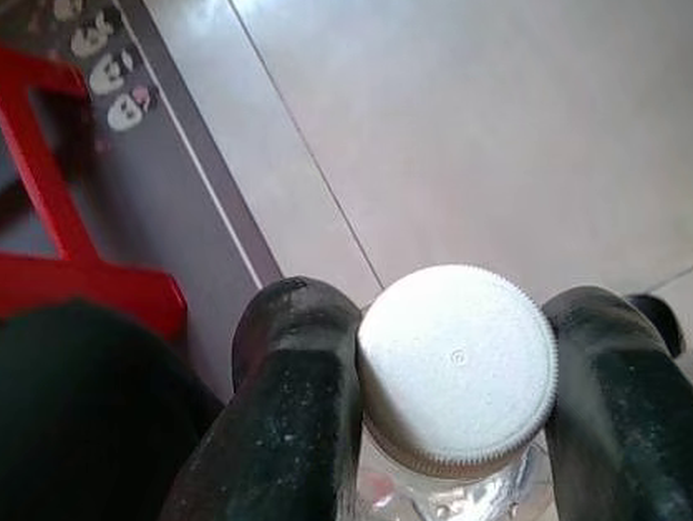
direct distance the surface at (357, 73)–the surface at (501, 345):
670 millimeters.
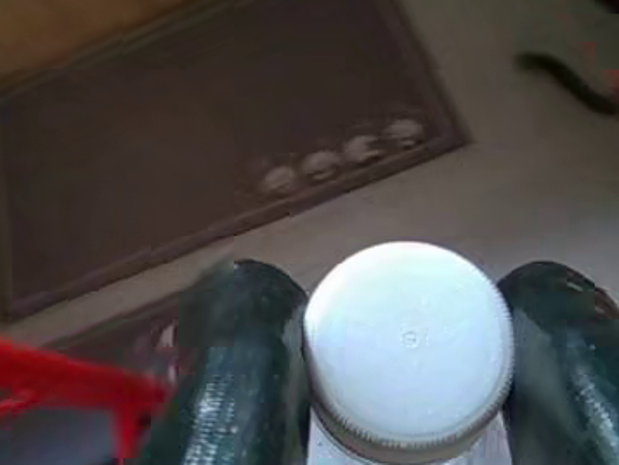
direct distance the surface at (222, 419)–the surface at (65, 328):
1033 millimeters.
